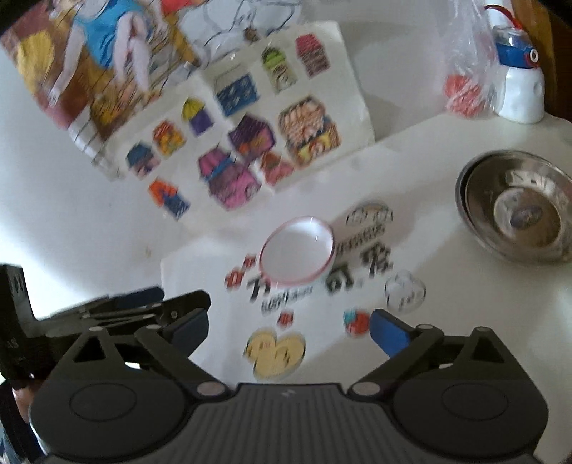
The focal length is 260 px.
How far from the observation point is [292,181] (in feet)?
1.419

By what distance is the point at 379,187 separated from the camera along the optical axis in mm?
346

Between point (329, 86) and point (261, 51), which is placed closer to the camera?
point (261, 51)

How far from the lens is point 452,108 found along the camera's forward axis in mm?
338

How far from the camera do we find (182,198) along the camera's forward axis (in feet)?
1.364

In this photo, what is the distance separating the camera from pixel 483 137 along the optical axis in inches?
11.83

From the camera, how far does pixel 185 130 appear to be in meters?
0.337

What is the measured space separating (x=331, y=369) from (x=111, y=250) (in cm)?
46.6

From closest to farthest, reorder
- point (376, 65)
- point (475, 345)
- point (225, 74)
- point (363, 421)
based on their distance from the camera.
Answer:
1. point (363, 421)
2. point (475, 345)
3. point (225, 74)
4. point (376, 65)

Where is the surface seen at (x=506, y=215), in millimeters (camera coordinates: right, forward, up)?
(241, 218, 36)

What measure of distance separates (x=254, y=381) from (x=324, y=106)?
15.08 inches

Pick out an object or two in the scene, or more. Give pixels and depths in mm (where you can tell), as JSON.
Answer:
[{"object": "white bottle", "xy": [520, 89]}, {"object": "plastic bag", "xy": [465, 71], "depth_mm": 269}]

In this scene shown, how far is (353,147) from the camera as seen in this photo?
407 mm

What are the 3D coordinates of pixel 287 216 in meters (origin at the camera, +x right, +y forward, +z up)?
(-0.001, 0.393, 0.046)

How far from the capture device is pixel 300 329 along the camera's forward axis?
0.904ft

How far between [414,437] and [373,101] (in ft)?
1.433

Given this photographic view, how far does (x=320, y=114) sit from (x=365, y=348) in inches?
12.92
